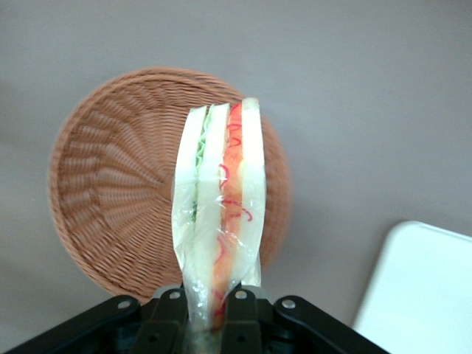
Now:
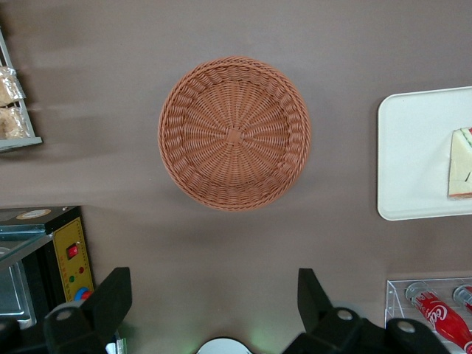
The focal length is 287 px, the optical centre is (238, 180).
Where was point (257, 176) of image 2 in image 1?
hidden
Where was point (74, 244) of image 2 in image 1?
out of view
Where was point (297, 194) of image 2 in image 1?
hidden
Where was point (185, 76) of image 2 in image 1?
[125, 75]
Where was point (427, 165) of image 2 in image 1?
[431, 337]
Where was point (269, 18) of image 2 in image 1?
[287, 46]
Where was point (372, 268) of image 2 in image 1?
out of view
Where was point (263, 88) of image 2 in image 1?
hidden
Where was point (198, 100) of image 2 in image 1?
[141, 118]
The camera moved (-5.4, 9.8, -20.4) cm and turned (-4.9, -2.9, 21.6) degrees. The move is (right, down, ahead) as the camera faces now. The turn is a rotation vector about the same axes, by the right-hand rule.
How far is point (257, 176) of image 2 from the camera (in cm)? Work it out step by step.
Same point in image 1: hidden, so can't triangulate
Estimated depth ≈ 60.5 cm
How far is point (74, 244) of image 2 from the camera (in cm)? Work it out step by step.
Same point in image 1: out of view, so can't triangulate
Estimated depth ≈ 61.8 cm
